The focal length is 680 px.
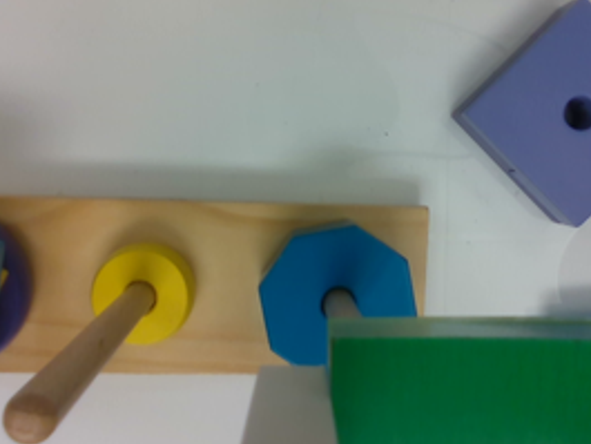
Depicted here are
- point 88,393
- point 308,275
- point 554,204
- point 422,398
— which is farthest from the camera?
point 88,393

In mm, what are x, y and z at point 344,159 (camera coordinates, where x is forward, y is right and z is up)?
(354, 26, 33)

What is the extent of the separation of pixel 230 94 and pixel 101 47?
0.223 ft

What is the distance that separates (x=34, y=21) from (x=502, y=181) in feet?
0.825

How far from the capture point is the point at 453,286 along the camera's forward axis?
1.188ft

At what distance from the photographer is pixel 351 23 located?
0.347 meters

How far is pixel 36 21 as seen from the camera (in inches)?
13.54

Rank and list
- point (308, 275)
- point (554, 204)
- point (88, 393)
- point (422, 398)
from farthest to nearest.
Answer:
point (88, 393), point (554, 204), point (308, 275), point (422, 398)

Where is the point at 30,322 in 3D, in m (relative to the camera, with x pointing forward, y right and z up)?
(0.339, -0.129, -0.049)

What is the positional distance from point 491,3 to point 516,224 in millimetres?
115

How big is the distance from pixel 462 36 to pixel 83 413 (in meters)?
0.277

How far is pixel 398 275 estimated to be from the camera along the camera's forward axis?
0.310 m

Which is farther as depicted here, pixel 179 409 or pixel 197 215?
pixel 179 409

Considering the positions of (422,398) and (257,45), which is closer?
(422,398)

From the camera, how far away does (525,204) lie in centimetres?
35.8

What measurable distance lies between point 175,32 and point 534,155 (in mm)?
188

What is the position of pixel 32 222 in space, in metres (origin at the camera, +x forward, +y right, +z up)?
(0.334, -0.126, 0.000)

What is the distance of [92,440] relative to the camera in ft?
1.202

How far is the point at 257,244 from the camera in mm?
338

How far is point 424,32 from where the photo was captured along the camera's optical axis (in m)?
0.348

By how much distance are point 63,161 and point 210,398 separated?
144mm

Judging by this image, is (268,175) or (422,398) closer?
(422,398)

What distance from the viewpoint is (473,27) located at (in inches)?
13.70
